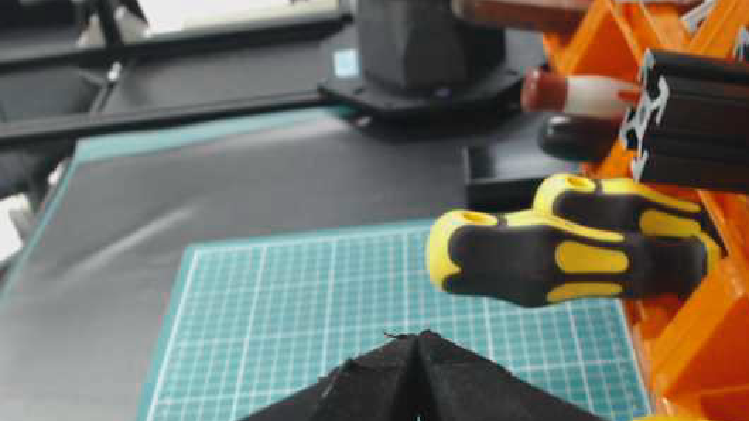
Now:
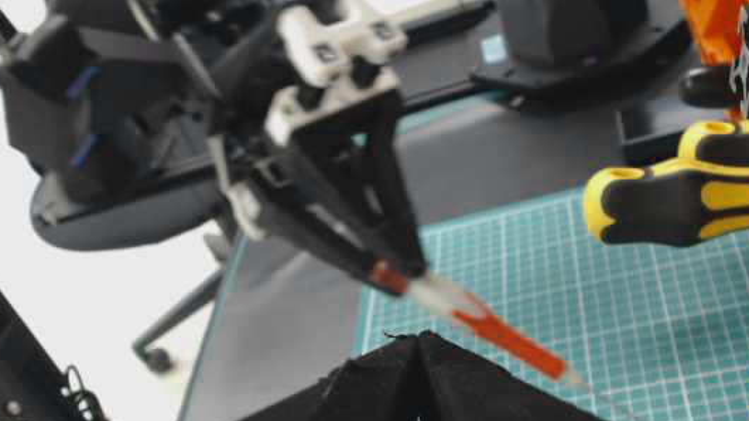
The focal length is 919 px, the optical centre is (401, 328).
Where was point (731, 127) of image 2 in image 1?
[591, 185]
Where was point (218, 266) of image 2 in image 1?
[19, 248]
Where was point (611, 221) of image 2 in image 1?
[455, 269]
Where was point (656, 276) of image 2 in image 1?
[486, 324]
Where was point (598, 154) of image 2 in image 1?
[440, 190]
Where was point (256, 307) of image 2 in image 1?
[47, 302]
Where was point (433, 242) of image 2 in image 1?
[256, 256]
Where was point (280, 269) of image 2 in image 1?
[80, 262]
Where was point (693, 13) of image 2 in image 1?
[557, 60]
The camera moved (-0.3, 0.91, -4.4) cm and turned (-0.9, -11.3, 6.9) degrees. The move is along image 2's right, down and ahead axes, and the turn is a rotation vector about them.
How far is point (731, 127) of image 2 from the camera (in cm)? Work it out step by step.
In image 1: (591, 185)
Lens distortion: small
With the camera's turn undone = (591, 185) rotated by (0.9, 11.3, -6.9) degrees = (770, 126)
Shift in x = 770 − 731 = 39 px
Pixels from centre = 770 − 401 = 369 px
Depth = (focal length × move right − pixels from centre × move ahead) / shift = (919 × (-0.3) − 369 × (-4.4)) / 39 = (-275.7 − (-1623.6)) / 39 = 1347.9 / 39 = 34.6 cm
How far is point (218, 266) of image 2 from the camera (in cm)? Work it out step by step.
In image 1: (19, 248)
Lens distortion: small
With the camera's turn undone = (19, 248) rotated by (0.9, 11.3, -6.9) degrees = (210, 272)
Shift in x = 210 − 218 = -8 px, too small to triangulate
Estimated depth ≈ 203.5 cm
